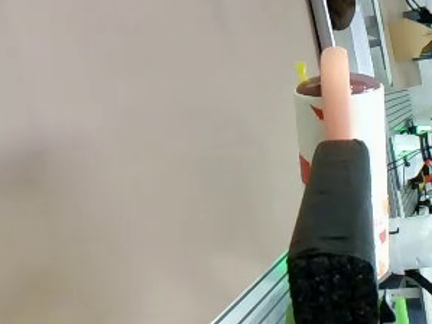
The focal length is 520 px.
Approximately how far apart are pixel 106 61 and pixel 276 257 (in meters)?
0.307

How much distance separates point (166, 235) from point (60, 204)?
11.0 cm

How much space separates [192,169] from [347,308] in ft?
1.141

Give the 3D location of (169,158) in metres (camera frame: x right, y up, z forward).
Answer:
(-0.037, 0.003, 0.413)

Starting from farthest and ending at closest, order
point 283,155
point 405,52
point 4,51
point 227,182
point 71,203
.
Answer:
1. point 405,52
2. point 283,155
3. point 227,182
4. point 71,203
5. point 4,51

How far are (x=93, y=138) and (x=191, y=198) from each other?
12.1 centimetres

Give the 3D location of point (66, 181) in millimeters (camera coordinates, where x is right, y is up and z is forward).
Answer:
(-92, -11, 310)

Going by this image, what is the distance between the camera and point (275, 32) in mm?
650

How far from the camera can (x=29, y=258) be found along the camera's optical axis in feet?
0.906

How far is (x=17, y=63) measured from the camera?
11.31 inches

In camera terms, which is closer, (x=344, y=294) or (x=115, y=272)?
(x=344, y=294)

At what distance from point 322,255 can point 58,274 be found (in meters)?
0.232

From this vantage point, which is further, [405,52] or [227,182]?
[405,52]

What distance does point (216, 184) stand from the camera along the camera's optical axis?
1.547 ft

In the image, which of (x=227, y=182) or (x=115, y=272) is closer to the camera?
(x=115, y=272)

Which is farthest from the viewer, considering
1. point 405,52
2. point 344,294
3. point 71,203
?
point 405,52

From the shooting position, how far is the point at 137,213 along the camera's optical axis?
14.45 inches

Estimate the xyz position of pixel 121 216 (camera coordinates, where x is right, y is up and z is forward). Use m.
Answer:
(-0.065, -0.036, 0.352)

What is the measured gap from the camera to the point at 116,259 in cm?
34.0

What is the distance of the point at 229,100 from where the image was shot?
1.685ft

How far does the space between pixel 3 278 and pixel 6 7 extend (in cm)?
15.0

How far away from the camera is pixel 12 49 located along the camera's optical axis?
0.931ft

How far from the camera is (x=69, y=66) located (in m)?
0.326
